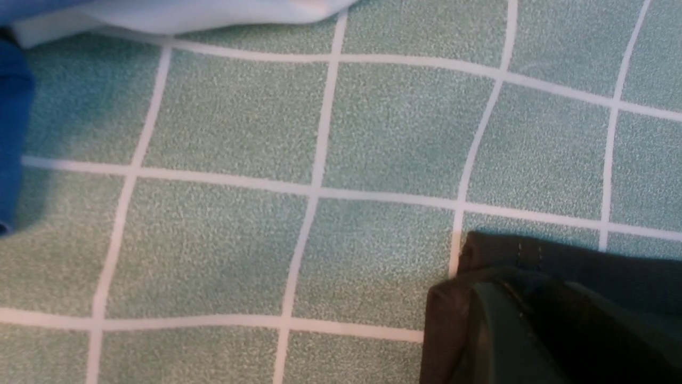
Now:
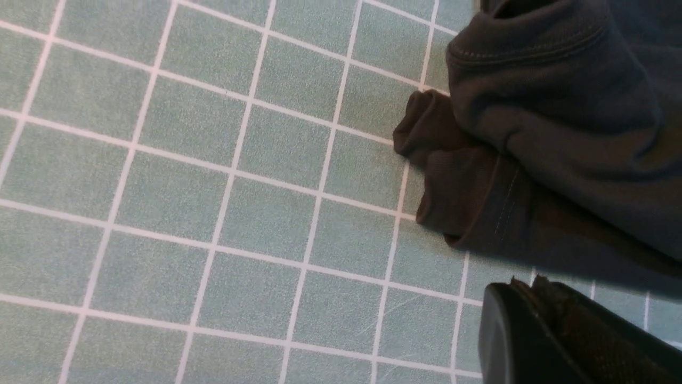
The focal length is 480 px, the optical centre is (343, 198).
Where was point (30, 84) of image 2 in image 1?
out of view
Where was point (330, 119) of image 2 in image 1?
out of view
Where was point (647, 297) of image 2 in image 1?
out of view
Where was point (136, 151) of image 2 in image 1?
out of view
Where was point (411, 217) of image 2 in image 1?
out of view
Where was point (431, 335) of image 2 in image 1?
out of view
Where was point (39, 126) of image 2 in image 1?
out of view
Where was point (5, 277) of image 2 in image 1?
out of view
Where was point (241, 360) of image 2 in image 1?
out of view
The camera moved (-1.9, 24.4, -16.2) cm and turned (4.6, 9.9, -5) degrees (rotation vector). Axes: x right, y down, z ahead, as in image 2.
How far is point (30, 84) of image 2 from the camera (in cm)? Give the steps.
Match in image 1: out of view, so can't triangulate
Depth ≈ 22.2 cm
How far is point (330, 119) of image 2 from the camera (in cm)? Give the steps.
Match in image 1: out of view, so can't triangulate
Depth ≈ 27.1 cm
